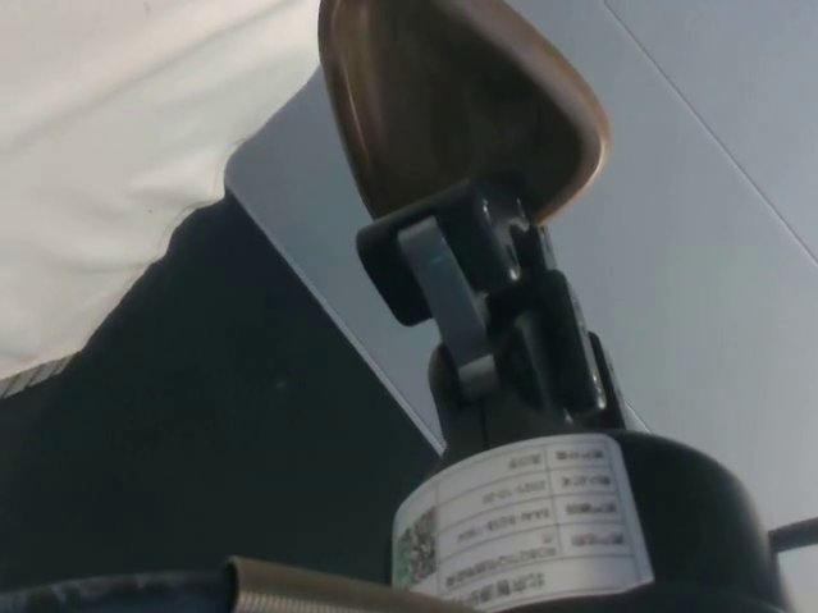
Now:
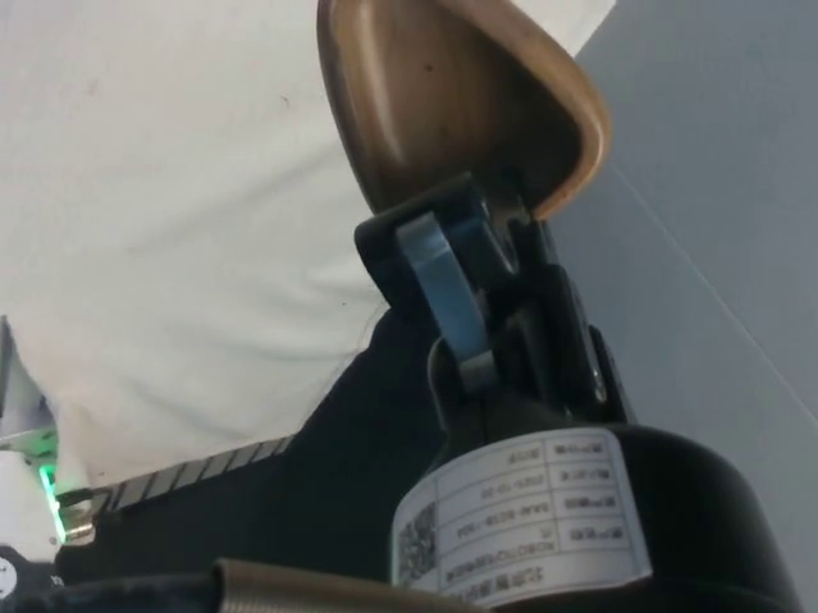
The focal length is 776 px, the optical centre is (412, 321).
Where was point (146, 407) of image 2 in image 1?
out of view
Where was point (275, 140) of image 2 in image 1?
[128, 46]
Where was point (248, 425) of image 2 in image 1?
[37, 346]
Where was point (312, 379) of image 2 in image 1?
[106, 292]
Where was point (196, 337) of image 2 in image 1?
[11, 252]
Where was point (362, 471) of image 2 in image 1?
[144, 383]
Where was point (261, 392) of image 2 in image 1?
[57, 308]
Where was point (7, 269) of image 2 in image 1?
out of view
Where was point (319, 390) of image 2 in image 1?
[109, 303]
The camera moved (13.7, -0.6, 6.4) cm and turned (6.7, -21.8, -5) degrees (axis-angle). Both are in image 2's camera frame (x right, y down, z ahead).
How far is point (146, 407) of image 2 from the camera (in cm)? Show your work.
In image 1: out of view, so can't triangulate
Depth by eye ≈ 82.3 cm
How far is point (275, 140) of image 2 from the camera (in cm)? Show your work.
In image 1: (128, 46)
Lens distortion: small
Without the rotation = (128, 46) rotated by (-6.7, 21.8, 5) degrees = (458, 148)
Parallax in x = 458 - 275 = 183 px
Pixels from centre = 458 - 412 = 46 px
Depth = (focal length · move right - pixels from centre · move ahead) / parallax = (776 · 13.7 - 46 · 6.4) / 183 = (10631.2 - 294.4) / 183 = 10336.8 / 183 = 56.5 cm
